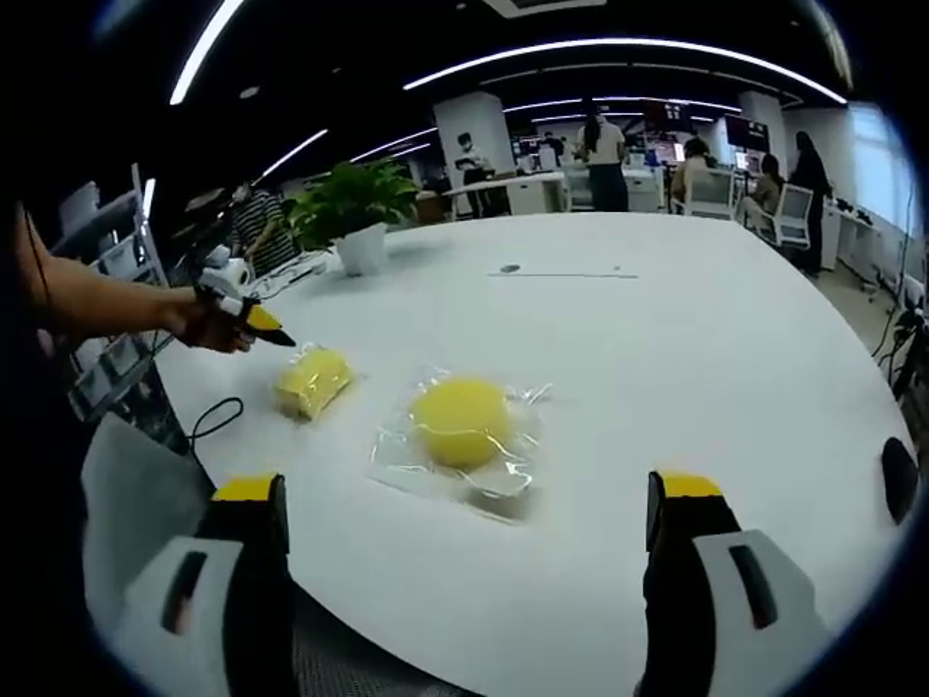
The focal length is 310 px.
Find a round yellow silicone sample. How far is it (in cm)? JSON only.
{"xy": [462, 420], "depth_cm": 23.7}
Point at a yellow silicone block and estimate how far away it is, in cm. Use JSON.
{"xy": [311, 384], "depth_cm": 32.8}
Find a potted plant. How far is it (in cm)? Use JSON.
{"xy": [346, 214], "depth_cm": 70.5}
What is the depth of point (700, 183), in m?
1.593
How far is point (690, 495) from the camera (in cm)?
7.1
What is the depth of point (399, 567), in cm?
17.2
